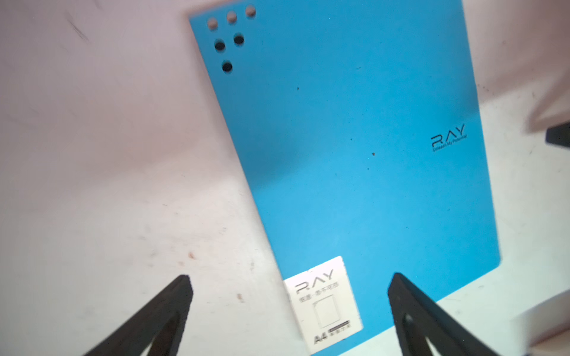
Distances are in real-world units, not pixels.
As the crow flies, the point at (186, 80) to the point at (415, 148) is 21.0 centimetres.
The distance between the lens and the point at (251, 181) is 16.7 centimetres.
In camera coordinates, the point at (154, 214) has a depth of 18.0 centimetres.
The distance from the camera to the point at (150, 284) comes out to 18.9 centimetres.
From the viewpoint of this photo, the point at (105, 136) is 16.7 centimetres away.
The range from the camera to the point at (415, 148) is 18.4 centimetres.
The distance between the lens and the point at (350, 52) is 16.2 centimetres.
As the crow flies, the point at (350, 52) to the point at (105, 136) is 21.3 centimetres.
